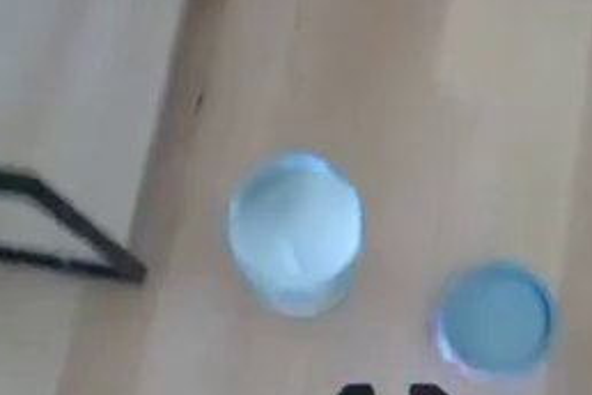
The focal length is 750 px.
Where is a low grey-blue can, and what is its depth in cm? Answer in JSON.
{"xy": [499, 315], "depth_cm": 42.3}
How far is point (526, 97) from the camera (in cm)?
47.4
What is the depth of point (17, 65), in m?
0.433
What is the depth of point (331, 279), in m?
0.359
